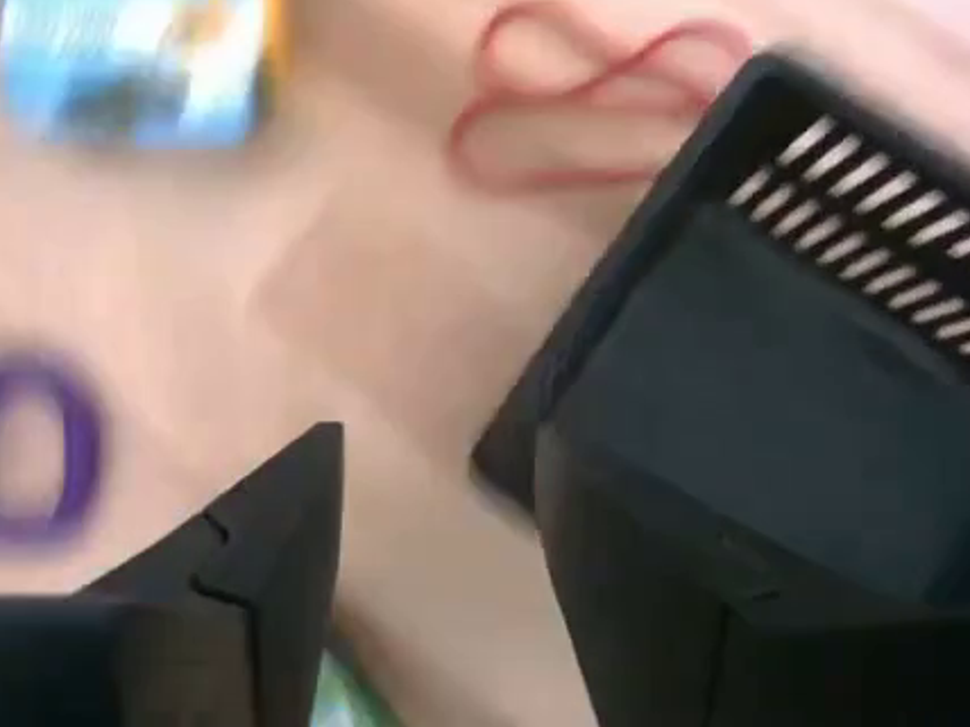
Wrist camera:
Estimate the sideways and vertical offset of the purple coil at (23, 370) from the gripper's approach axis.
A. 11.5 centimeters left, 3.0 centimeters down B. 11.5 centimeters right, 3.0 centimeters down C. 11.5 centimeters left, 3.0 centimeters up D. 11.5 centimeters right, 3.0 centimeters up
A
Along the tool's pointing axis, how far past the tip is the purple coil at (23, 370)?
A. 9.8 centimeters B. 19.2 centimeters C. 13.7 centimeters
A
